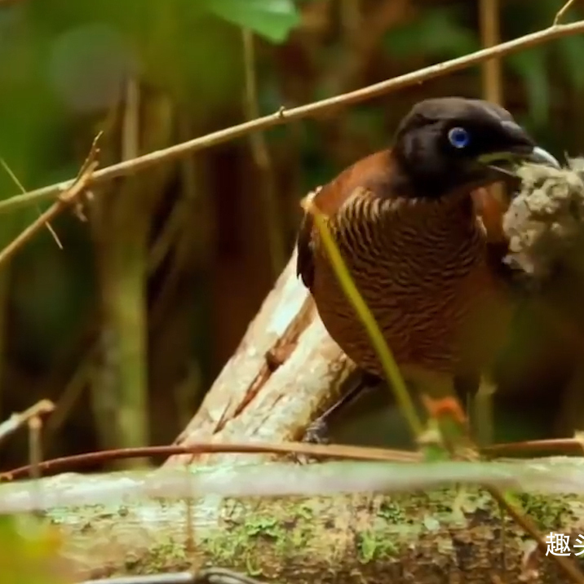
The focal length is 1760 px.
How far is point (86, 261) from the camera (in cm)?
85.5
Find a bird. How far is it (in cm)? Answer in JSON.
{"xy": [418, 245], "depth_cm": 68.9}
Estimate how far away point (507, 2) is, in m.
0.90
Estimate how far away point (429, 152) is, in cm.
66.8
